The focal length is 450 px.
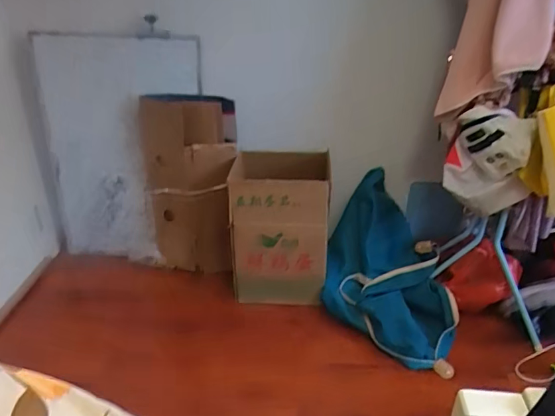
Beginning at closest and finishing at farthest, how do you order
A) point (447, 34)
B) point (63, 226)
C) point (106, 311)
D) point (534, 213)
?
1. point (447, 34)
2. point (534, 213)
3. point (106, 311)
4. point (63, 226)

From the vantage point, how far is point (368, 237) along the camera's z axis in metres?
1.58

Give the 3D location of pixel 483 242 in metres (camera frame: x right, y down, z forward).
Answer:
(0.674, 0.112, 1.484)

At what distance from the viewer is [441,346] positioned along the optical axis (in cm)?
136.8

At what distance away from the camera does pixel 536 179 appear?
1.28 metres

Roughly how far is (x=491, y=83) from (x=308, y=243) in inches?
28.03

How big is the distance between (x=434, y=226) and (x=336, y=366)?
0.57 metres

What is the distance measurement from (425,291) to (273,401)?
59.5cm

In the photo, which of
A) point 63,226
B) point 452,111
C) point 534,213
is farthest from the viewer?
point 63,226

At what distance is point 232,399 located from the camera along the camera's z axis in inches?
53.51

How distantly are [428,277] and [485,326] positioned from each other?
0.754 feet

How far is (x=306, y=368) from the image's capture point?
136.8 cm

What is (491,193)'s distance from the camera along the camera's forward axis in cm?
135.2

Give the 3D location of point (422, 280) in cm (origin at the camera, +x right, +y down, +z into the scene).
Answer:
(48.2, 24.1, 150.5)

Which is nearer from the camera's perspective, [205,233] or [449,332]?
[449,332]

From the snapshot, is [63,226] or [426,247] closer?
[426,247]

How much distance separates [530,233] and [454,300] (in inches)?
13.57

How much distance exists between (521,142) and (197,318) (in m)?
1.10

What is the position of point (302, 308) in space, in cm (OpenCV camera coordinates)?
(8.7, 34.9, 157.4)

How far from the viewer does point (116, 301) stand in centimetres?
166.4

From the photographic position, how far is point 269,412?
4.432 ft

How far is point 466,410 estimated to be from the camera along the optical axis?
26.99 inches
